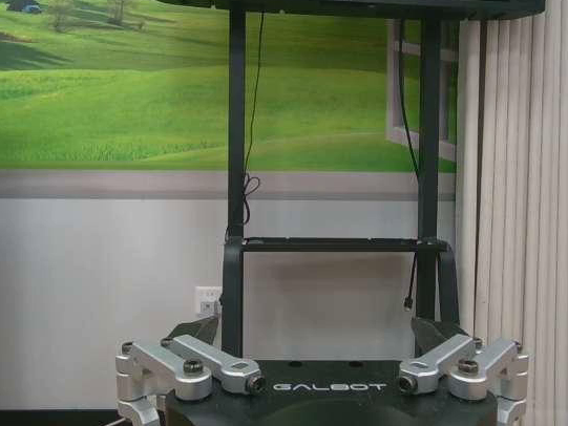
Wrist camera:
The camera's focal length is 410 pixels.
Question: what is distance of the surface at (58, 366) to the camera
Answer: ~1.21 metres

Question: i need the depth for the surface at (4, 194)
Answer: ~1.20 metres

Question: If I'm looking through this camera, how far away is the surface at (284, 341)?
Answer: ~1.21 metres

Question: Please determine how far apart the surface at (78, 177) and the surface at (284, 341) are.
Answer: ~0.77 metres

Question: is the surface at (137, 256) closer than 2 metres to the camera
Answer: yes

